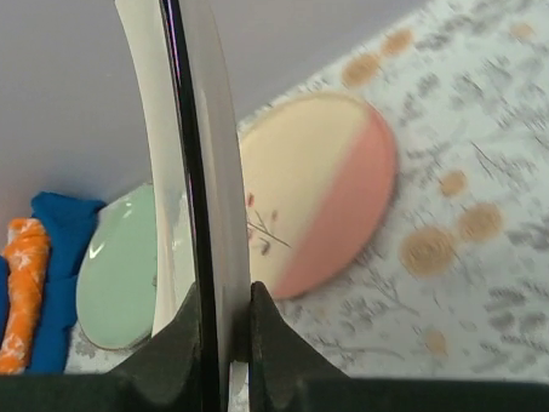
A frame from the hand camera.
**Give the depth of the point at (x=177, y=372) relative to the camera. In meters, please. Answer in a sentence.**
The range from the camera to the point at (x=177, y=372) is 0.077 m.

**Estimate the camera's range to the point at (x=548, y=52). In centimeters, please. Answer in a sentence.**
The camera sees the point at (x=548, y=52) at a depth of 36.8 cm.

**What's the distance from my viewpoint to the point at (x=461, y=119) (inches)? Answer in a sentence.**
The distance between the lens and the point at (x=461, y=119) is 15.2 in.

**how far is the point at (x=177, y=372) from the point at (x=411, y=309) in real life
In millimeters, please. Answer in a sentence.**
The real-world distance between the point at (x=411, y=309) and the point at (x=177, y=372) is approximately 294 mm.

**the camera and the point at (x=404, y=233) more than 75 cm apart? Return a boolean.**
false

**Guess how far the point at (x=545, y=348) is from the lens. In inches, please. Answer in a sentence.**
The range from the camera to the point at (x=545, y=348) is 11.3 in.

